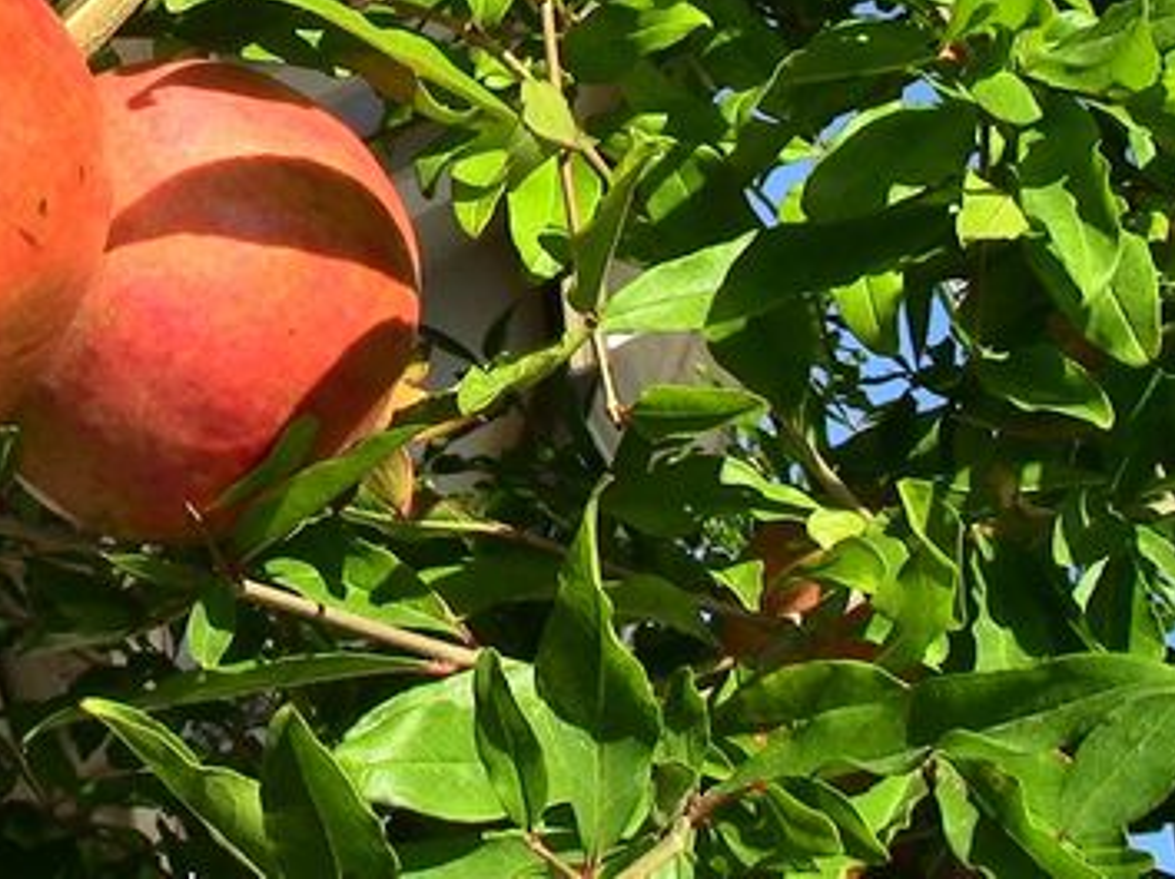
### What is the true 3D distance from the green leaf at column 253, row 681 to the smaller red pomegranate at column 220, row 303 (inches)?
2.9 inches

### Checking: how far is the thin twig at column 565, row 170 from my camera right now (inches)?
22.3 inches

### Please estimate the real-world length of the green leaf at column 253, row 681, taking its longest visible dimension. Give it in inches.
2.5 inches

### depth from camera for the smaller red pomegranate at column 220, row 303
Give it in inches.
20.3 inches

